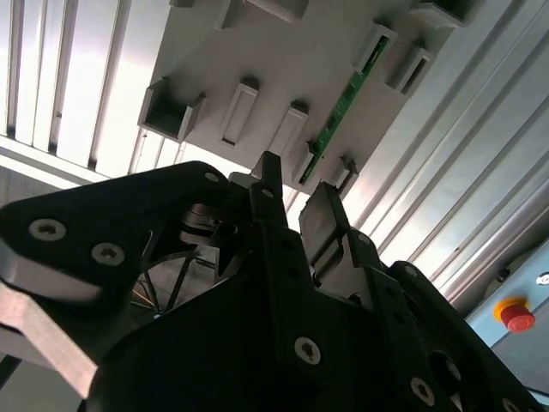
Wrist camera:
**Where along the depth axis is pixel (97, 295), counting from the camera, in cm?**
6.5 centimeters.

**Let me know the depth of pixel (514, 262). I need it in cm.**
37.2 centimeters.

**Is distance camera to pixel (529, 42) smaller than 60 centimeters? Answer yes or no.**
Yes.

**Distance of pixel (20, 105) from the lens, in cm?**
31.6 centimeters.

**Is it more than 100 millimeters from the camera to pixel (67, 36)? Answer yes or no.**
Yes.

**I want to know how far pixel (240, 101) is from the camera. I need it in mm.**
289 millimeters.

